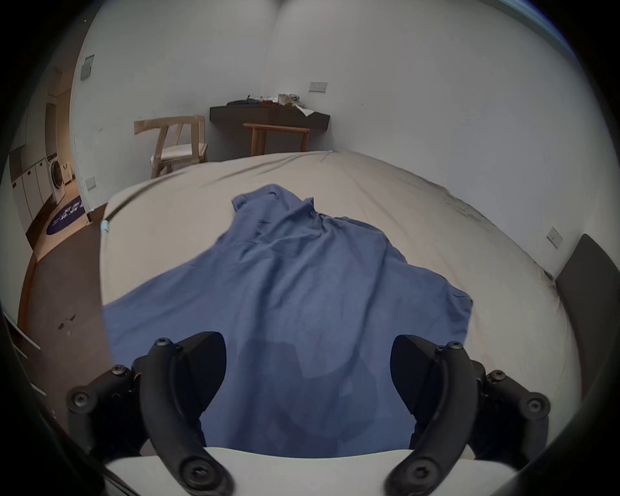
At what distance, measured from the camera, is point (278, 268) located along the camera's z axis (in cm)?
22.3

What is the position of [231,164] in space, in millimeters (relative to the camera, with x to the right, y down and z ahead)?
(-271, -291, 552)

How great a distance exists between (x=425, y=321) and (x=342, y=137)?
1.482m

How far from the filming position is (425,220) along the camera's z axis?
0.480m

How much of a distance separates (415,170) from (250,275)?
132.4 cm

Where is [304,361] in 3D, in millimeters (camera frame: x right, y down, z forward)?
(-5, 104, 151)

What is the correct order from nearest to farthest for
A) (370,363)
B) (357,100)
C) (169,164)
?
(370,363) → (169,164) → (357,100)

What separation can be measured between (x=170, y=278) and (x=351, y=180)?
0.592 metres

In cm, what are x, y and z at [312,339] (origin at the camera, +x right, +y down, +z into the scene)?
(0.2, 9.0, 16.9)

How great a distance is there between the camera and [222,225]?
285 mm

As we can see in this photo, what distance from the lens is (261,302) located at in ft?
0.599

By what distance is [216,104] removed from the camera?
124.9 cm

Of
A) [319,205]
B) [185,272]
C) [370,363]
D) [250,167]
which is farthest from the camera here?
[250,167]

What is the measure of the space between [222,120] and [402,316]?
1.775m

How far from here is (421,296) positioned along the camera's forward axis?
220 millimetres

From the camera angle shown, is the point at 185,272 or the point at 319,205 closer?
the point at 185,272

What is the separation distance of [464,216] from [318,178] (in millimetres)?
723

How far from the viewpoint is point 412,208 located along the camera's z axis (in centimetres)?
52.9

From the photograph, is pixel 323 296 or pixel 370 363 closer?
pixel 370 363

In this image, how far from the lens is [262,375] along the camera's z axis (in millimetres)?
130

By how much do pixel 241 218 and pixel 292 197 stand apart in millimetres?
127

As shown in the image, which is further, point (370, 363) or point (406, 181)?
point (406, 181)

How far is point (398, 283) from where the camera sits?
232mm
